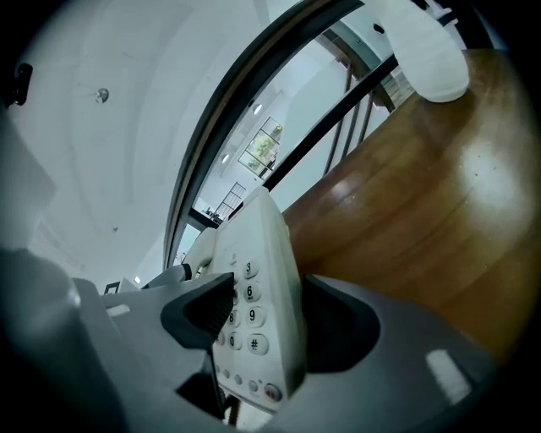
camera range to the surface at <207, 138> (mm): 332
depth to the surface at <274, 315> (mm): 71
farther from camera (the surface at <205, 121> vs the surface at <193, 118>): surface at <193, 118>
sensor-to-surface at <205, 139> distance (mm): 335
